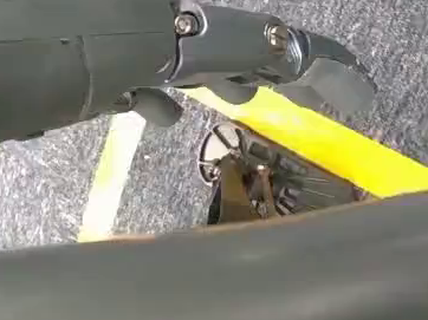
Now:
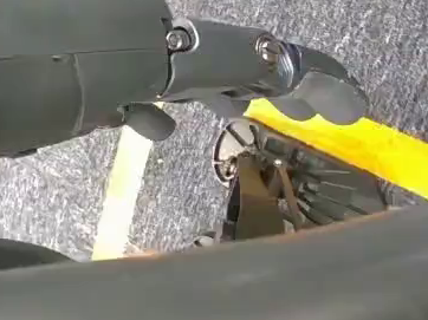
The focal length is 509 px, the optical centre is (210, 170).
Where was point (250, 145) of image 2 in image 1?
[234, 148]
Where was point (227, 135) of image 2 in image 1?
[213, 136]
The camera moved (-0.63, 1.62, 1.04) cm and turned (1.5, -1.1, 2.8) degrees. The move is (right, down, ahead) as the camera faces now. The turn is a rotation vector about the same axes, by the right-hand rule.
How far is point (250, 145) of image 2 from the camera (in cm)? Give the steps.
Match in image 1: (234, 148)
Lens distortion: small
Without the rotation = (234, 148) rotated by (-1.5, 1.1, -2.8) degrees = (243, 160)
Shift in y = 160 − 145 = 15 px
Pixels from centre = 160 − 170 = -10 px
Depth = (focal length × move down − pixels from centre × move ahead) / shift = (509 × 1.62 − (-10) × 1.04) / 15 = (824.58 − (-10.4)) / 15 = 834.98 / 15 = 55.7 cm
